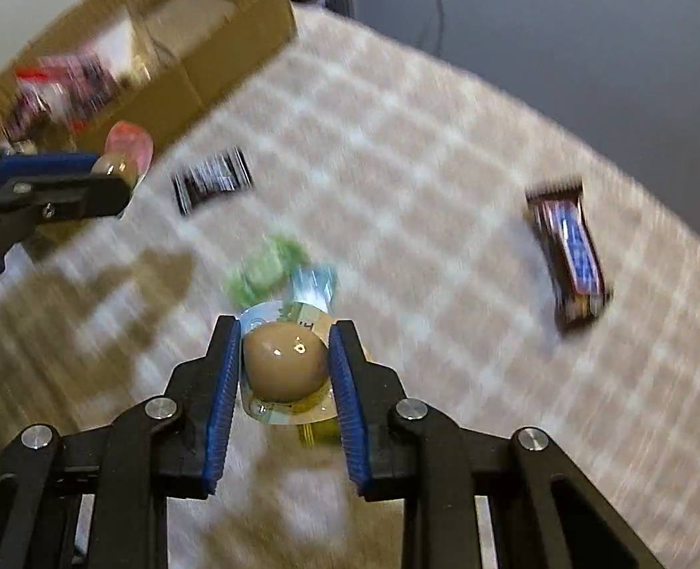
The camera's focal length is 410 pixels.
If I'm looking through this camera, how far away is the spot at x=294, y=472?
7.8 inches
does the tablecloth at x=444, y=180 sit further than 21 inches away from the lens
no
Find the real distance, not the image one, between the black-and-white striped pack at x=210, y=181 and the tablecloth at x=444, y=180.
5.7 inches
Work out whether the dark chocolate bar at x=569, y=253 or the black-and-white striped pack at x=210, y=181 is the more distant one.
the black-and-white striped pack
